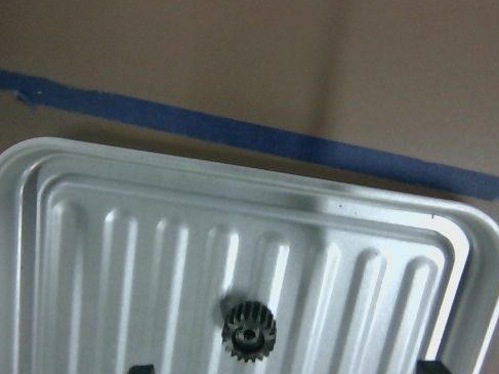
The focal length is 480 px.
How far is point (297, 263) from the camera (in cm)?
19.3
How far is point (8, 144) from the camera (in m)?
0.182
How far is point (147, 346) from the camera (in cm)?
20.5
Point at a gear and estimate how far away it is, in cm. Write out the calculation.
Location: (249, 328)
Opposite edges: (248, 301), (248, 360)
Size in pixels = 360 − 301 = 59 px
Actual size ≈ 2.3 cm
Distance = focal length × actual size / size in pixels = 480 × 2.3 / 59 = 18.7 cm
